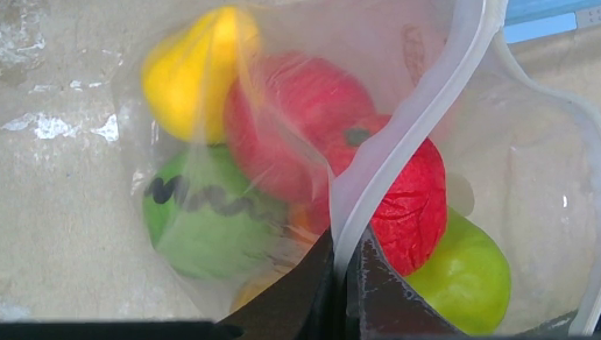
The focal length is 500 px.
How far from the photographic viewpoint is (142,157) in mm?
342

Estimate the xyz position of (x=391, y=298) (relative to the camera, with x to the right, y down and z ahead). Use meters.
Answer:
(0.016, 0.023, 0.089)

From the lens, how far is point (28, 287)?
346mm

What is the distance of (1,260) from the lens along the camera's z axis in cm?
34.1

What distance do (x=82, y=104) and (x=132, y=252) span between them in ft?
0.328

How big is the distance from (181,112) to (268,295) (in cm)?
20.2

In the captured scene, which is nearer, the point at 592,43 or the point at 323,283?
the point at 323,283

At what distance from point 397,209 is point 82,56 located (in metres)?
0.234

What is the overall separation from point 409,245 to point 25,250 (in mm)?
257

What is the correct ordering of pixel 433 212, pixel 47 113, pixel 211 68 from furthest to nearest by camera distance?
1. pixel 47 113
2. pixel 211 68
3. pixel 433 212

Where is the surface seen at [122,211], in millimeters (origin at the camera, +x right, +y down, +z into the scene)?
(-113, 26, 346)

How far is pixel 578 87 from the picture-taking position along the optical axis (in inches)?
14.73

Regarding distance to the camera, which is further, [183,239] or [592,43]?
[592,43]

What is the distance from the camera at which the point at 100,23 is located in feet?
1.070

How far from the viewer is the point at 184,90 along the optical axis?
0.275m

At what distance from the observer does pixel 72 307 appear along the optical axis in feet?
1.154

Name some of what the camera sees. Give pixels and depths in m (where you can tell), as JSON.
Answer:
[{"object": "bag", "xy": [563, 188]}, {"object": "zipper", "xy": [426, 117], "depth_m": 0.112}]

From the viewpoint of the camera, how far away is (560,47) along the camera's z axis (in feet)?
1.203
